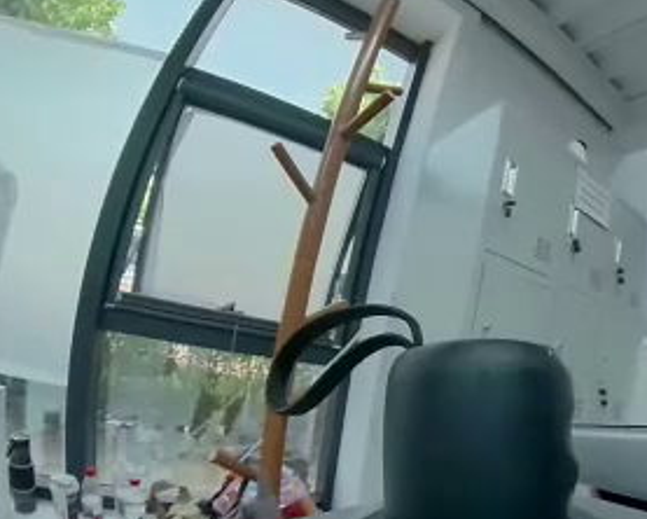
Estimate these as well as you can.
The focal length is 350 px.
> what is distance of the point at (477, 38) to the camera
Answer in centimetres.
146.9 centimetres
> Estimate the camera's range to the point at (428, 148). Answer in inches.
50.2 inches
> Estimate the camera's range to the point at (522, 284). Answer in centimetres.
81.2 centimetres
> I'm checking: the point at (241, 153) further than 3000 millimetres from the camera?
nope
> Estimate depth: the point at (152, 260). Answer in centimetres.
145.2 centimetres
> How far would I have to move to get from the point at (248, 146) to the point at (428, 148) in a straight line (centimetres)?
72.2 centimetres
